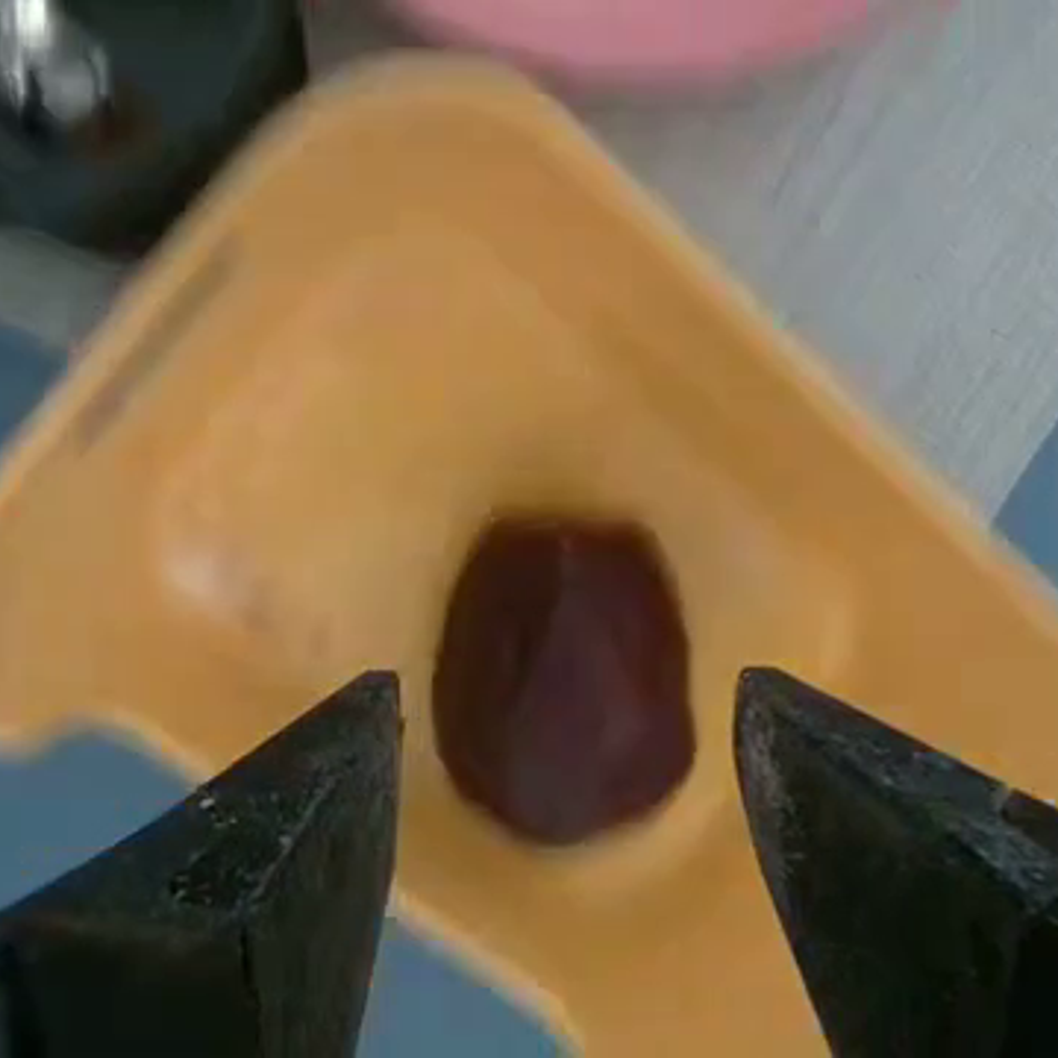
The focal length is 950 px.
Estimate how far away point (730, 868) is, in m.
0.239
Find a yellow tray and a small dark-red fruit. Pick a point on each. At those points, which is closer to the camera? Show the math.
Yellow tray: at (22, 559), depth ≈ 16.7 cm
Small dark-red fruit: at (562, 677), depth ≈ 19.6 cm
Comparison: 16.7 < 19.6
Closer: yellow tray
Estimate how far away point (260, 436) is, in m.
0.229
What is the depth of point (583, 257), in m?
0.202
